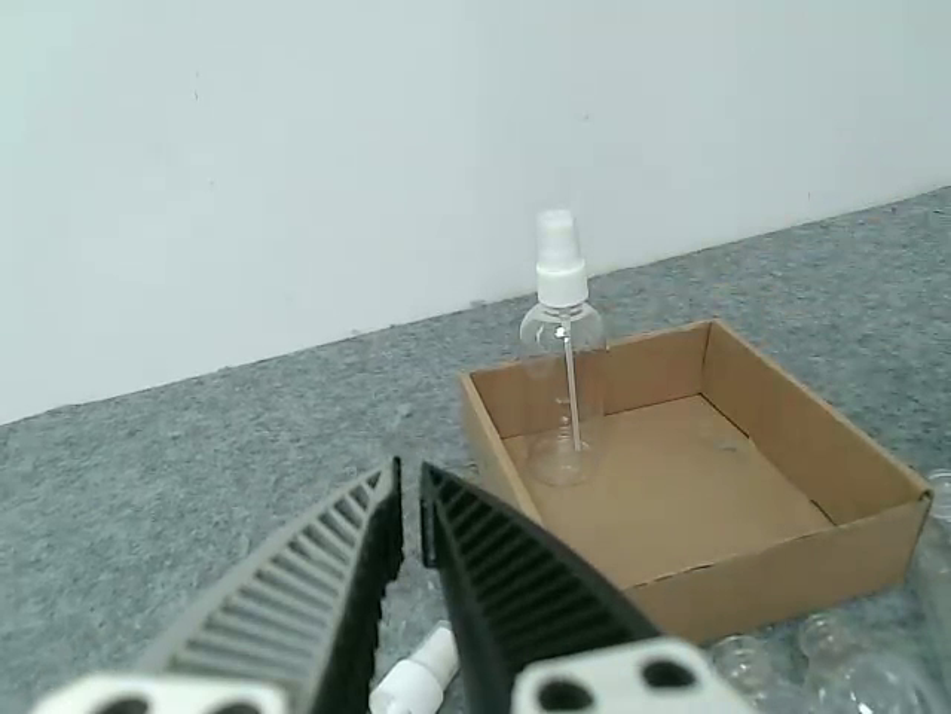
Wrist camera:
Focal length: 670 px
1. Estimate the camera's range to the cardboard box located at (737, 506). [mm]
340 mm
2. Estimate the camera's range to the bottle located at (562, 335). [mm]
320 mm
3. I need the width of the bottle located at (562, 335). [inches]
1.6 in
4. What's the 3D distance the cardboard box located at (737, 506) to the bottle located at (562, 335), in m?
0.127 m
